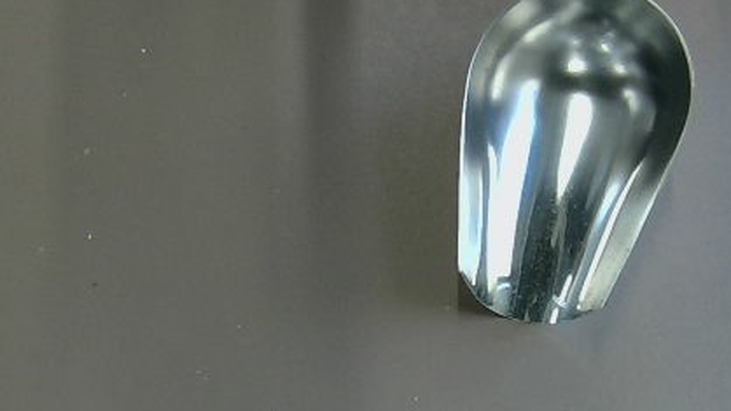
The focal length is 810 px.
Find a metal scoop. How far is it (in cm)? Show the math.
Location: (572, 219)
Edge pixels: (465, 99), (685, 126)
Size in the image = sqrt((685 - 465)^2 + (126 - 99)^2) = 222 px
Physical size: about 9.7 cm
Depth = focal length * physical size / size in the image = 810 * 9.7 / 222 = 35.4 cm
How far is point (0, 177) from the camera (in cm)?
39.4
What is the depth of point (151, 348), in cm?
38.2
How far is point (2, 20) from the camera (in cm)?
40.3
